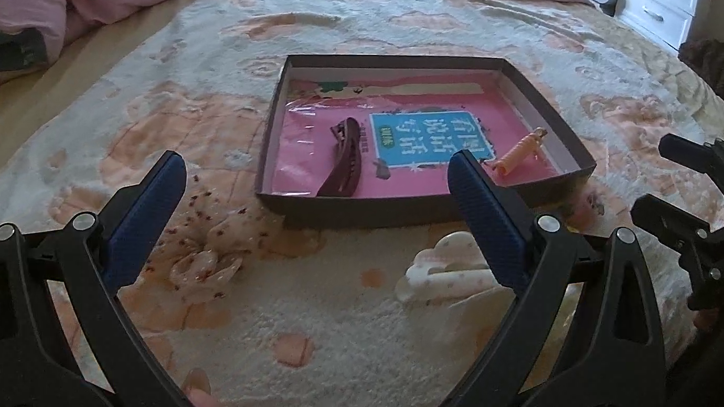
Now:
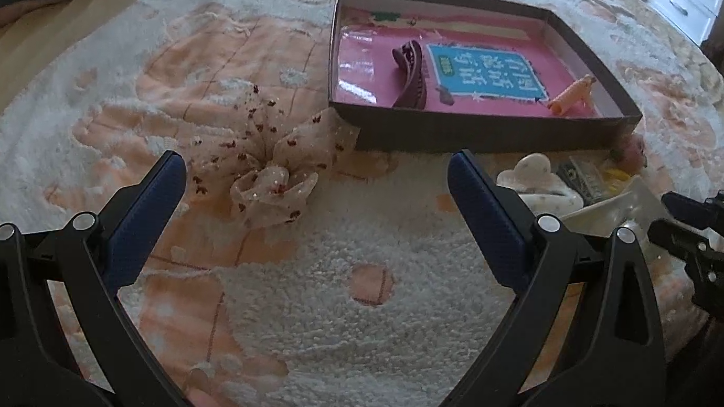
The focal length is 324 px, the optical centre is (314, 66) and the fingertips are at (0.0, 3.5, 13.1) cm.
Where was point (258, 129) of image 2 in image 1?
[198, 216]
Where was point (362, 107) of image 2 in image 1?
[284, 198]
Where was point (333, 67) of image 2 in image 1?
[265, 156]
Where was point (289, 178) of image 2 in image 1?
[217, 263]
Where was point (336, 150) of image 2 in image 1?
[261, 236]
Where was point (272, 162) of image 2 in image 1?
[207, 246]
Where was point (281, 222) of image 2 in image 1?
[211, 299]
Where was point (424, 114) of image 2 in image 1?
[347, 200]
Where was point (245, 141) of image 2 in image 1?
[185, 228]
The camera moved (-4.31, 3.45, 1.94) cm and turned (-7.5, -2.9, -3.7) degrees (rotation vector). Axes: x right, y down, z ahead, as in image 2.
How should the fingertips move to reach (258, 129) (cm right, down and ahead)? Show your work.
Same point in image 1: (198, 216)
Lens distortion: too large to triangulate
Depth by eye: about 19.2 cm
Right of the camera = (x - centre x) * depth / focal length = (258 - 314) * 19.2 / 324 = -3.3 cm
Down from the camera = (y - centre y) * depth / focal length = (129 - 66) * 19.2 / 324 = 3.7 cm
Offset = (right, down, depth) - fingertips = (-3.3, 3.7, 19.2) - (0.0, 3.5, 13.1) = (-3.3, 0.2, 6.1) cm
Would closing now pinch that exact spot? no
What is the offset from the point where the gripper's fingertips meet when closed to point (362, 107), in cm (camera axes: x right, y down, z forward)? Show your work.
Same point in image 1: (284, 198)
Lens distortion: small
Corrected for the turn = (284, 198) rotated by (7.5, 2.9, 3.7) degrees = (295, 149)
Shift in x = 295 - 362 = -67 px
Pixels from centre = 295 - 314 = -19 px
Depth = (focal length * move right - pixels from centre * move ahead) / shift = (324 * (-4.31) - (-19) * 1.94) / (-67) = (-1396.44 - (-36.86)) / (-67) = -1359.58 / (-67) = 20.3 cm
Right of the camera = (x - centre x) * depth / focal length = (362 - 314) * 20.3 / 324 = 3.0 cm
Down from the camera = (y - centre y) * depth / focal length = (107 - 66) * 20.3 / 324 = 2.6 cm
Offset = (right, down, depth) - fingertips = (3.0, 2.6, 20.3) - (0.0, 3.5, 13.1) = (3.0, -0.9, 7.2) cm
Would closing now pinch that exact spot? no
